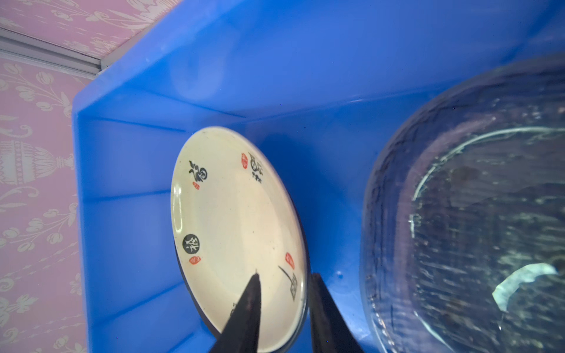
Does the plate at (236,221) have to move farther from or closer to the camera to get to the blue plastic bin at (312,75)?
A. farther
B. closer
B.
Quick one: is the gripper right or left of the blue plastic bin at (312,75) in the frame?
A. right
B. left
B.
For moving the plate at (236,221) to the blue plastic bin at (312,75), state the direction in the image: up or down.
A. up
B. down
A.
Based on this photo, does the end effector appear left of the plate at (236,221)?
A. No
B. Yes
A.
